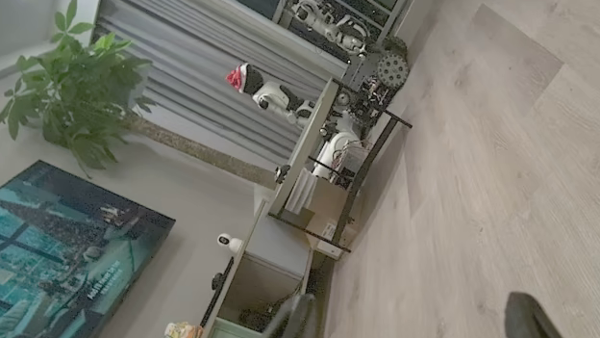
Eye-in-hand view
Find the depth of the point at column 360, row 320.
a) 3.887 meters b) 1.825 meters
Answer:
b
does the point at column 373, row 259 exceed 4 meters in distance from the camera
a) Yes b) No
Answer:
b
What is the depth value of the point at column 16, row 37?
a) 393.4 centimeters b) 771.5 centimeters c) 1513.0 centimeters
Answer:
a
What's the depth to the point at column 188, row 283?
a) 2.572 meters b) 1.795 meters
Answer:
a
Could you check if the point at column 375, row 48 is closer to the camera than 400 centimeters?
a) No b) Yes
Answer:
b
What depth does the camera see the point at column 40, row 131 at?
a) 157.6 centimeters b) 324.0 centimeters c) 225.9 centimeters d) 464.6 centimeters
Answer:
b
